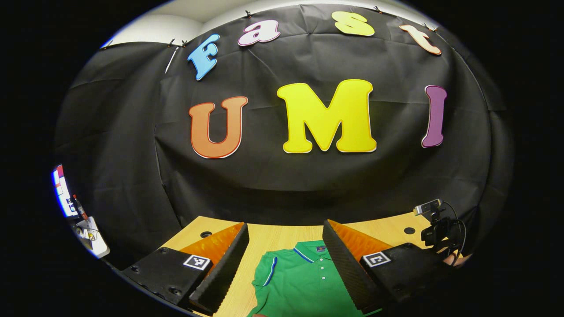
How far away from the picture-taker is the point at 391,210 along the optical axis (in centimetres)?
52.2

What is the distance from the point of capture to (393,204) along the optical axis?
20.03 inches

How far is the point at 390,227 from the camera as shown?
0.41 meters

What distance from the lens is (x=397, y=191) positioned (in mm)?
489
